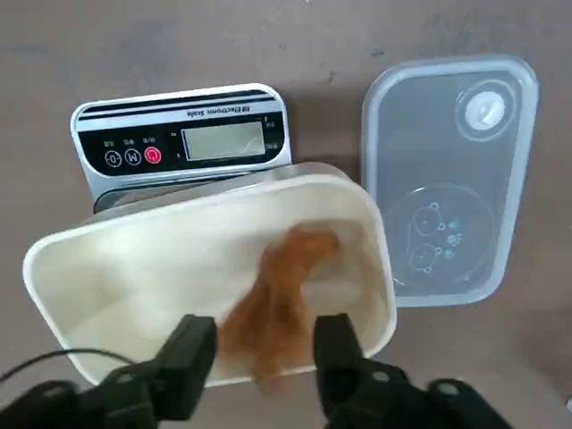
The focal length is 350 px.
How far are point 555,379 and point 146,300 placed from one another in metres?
0.381

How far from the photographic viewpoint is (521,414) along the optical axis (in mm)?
349

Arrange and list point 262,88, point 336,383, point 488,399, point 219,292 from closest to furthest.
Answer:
point 336,383, point 262,88, point 219,292, point 488,399

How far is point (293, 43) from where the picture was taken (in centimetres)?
22.3

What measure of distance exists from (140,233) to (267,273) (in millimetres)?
96

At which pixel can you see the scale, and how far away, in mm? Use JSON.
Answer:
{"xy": [184, 143], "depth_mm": 234}

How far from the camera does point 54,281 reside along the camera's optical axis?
0.655ft

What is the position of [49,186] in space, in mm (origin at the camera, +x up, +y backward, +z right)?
(25, -267, -186)

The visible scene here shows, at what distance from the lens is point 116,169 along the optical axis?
24.2cm

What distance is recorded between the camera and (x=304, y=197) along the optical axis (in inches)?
8.34

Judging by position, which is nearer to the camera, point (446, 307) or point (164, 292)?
point (164, 292)

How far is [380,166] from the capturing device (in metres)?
0.252

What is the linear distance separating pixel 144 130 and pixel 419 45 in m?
0.189

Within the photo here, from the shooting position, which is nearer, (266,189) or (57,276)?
(266,189)

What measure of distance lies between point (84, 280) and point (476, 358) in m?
0.338

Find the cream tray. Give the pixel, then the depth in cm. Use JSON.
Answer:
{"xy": [115, 267], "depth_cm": 24.8}

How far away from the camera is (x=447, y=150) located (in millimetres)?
246

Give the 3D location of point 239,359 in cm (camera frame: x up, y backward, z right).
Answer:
(-8.5, -20.8, -3.0)

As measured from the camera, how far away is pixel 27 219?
0.916 ft
